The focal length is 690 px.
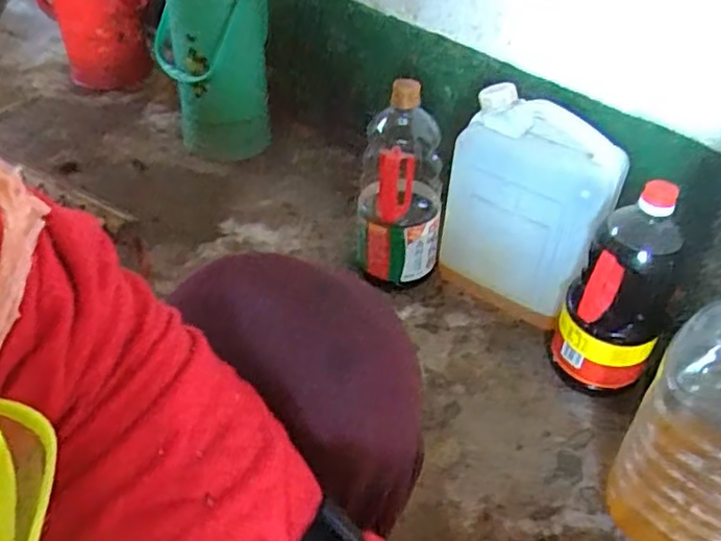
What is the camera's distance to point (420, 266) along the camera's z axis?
971mm

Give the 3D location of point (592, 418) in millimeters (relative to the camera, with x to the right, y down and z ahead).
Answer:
(283, 180, 843)

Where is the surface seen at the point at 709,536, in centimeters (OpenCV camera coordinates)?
(32.0, 24.4, 63.3)

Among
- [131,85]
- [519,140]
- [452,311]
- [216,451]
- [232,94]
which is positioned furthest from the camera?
[131,85]

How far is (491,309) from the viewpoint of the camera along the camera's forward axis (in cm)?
98.5

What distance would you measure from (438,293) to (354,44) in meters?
0.49

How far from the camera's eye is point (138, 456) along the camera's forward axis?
9.32 inches

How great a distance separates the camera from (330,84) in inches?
51.97

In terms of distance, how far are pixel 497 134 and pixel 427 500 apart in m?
0.45

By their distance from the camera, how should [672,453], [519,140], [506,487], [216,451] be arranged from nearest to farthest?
[216,451]
[672,453]
[506,487]
[519,140]

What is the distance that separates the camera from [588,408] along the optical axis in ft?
2.81

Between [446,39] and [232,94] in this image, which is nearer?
[446,39]

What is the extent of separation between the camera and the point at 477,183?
88.0cm

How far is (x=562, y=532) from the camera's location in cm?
72.9

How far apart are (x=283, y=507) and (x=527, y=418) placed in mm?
659

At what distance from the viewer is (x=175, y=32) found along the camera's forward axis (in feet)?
3.61

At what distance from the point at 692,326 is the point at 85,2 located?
45.97 inches

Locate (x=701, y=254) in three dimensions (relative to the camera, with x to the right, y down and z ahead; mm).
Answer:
(348, -16, 705)

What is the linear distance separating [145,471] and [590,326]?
2.213 feet

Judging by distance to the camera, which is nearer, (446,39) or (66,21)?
(446,39)

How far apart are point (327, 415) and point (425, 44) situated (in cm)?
89.4

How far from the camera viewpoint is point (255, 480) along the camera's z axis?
243mm

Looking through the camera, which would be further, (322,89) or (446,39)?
(322,89)
